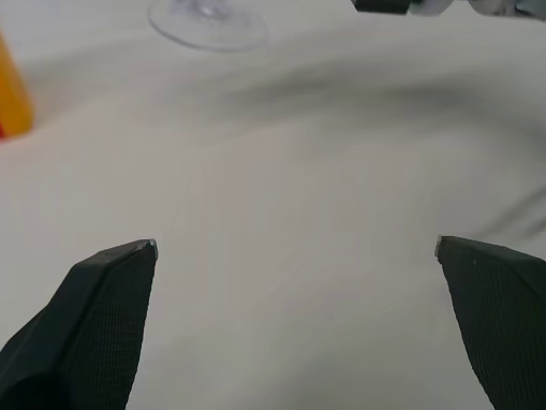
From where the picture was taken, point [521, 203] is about 275 millimeters away.
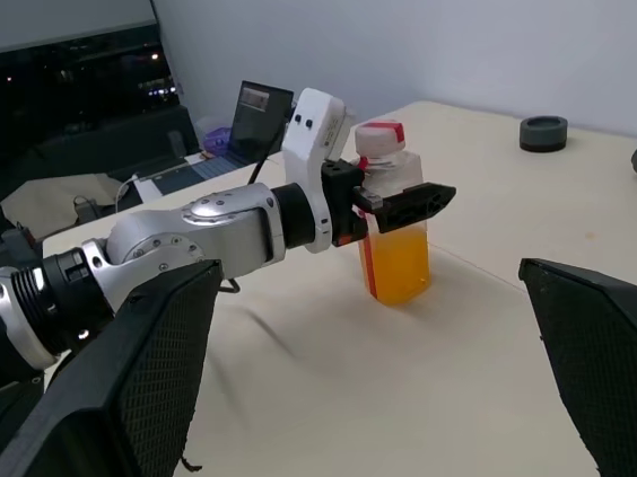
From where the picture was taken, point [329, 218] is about 333 millimeters away.
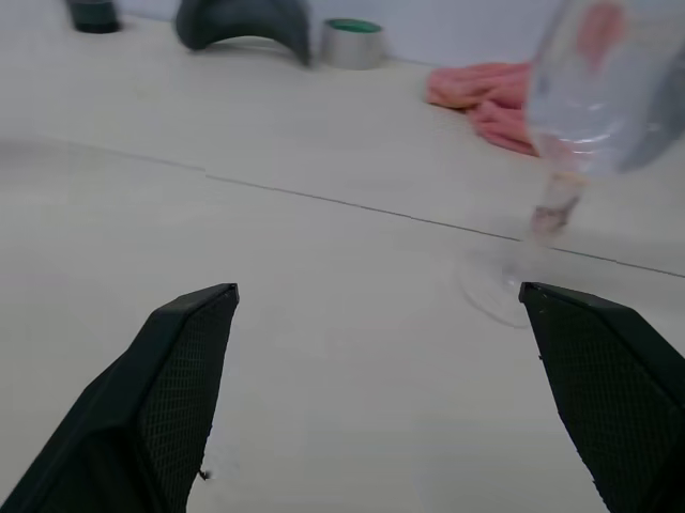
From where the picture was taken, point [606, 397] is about 71 millimeters away.
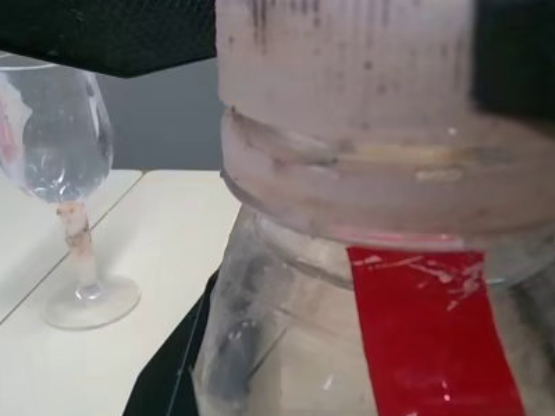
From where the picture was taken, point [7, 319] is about 414 millimeters away.
